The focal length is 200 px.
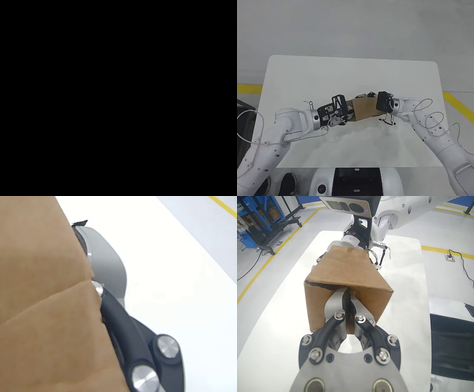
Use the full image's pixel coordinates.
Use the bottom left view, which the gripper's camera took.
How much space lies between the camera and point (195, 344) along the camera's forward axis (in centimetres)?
31.5

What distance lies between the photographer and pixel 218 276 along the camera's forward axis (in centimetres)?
40.3

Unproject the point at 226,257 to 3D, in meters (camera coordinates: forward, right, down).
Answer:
(1.582, 0.759, -0.259)

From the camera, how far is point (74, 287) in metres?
0.06

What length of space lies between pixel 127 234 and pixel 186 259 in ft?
0.40

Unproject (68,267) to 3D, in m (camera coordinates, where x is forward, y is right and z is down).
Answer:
(0.062, -0.016, -0.008)

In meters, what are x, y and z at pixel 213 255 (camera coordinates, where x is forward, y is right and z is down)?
(1.564, 0.669, -0.269)

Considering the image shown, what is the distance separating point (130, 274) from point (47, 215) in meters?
0.30

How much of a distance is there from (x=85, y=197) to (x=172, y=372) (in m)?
0.48

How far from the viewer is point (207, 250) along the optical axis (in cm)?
159.4

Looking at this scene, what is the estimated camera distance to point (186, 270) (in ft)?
1.30

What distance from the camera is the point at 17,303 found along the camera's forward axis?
6.1 cm

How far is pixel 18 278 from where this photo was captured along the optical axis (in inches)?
2.40

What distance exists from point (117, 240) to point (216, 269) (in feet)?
0.63

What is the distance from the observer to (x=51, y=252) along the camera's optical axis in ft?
0.20

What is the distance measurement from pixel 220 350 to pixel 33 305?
311mm

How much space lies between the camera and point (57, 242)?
0.202 ft

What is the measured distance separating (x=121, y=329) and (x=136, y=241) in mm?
361
